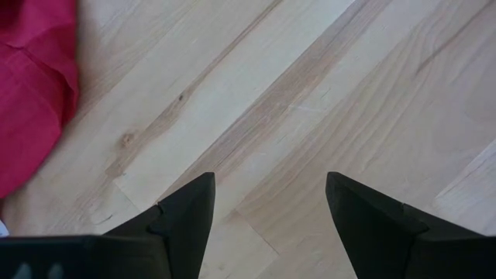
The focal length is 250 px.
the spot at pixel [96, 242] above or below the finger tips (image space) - Below
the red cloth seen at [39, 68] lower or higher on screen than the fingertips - Higher
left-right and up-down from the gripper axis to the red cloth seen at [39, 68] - Left: 0.165 m, then up: 0.044 m
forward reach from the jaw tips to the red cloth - 0.092 m
